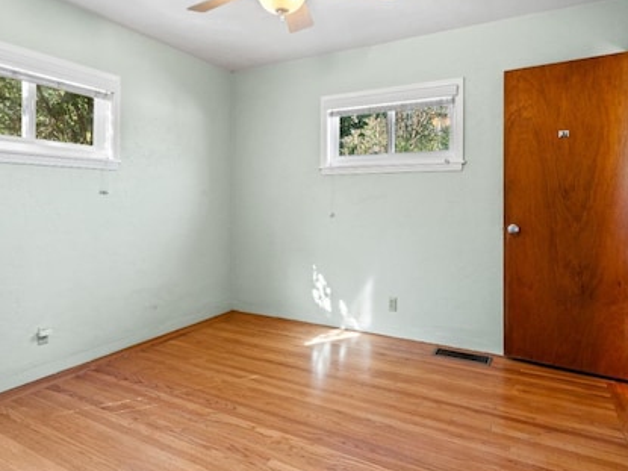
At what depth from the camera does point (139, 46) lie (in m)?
3.27

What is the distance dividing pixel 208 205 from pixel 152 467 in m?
2.61

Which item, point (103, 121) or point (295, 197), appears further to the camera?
point (295, 197)

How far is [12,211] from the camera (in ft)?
8.17

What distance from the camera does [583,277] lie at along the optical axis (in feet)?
9.75

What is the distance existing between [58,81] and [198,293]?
2.15 m

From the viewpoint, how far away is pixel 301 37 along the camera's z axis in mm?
3437

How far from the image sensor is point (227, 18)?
3027 mm

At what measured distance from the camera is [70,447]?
6.48 ft

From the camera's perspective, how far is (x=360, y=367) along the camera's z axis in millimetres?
3077

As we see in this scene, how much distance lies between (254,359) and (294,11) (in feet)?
7.52

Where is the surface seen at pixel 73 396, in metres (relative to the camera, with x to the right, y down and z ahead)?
(-1.42, 0.94, 2.49)

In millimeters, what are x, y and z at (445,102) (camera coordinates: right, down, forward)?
(1028, -1065, 3480)

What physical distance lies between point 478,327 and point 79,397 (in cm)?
278

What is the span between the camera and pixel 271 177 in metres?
4.22

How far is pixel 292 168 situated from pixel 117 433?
267 centimetres

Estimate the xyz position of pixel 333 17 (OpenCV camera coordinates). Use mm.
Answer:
(133, -1575, 3059)

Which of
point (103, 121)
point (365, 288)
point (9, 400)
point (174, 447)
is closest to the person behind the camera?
point (174, 447)

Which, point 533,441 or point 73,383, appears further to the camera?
point 73,383

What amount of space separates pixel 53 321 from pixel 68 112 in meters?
1.43

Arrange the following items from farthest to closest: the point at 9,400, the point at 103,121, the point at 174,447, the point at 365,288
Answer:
the point at 365,288
the point at 103,121
the point at 9,400
the point at 174,447

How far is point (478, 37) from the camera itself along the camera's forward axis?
3.30 meters

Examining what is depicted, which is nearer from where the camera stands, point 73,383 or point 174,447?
point 174,447
